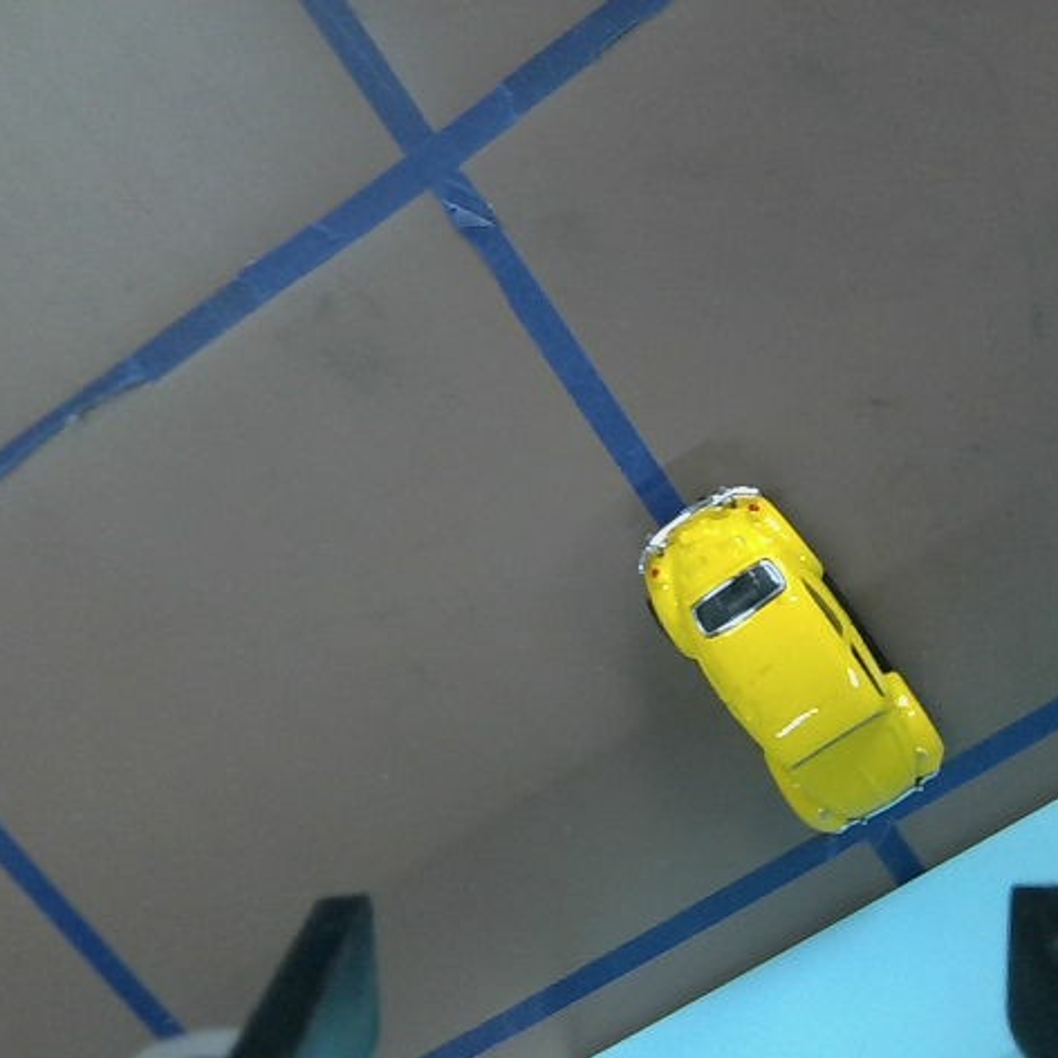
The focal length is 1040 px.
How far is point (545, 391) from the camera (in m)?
0.298
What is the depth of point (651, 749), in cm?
32.6
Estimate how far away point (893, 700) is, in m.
0.299
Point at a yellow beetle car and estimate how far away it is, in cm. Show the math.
Location: (745, 599)
Endpoints: (682, 511), (890, 803)
Size in pixels = √((890 - 682)² + (803 - 511)²) = 359 px
Physical size ≈ 10.3 cm
Distance = focal length · physical size / size in pixels = 1040 · 10.3 / 359 = 29.8 cm
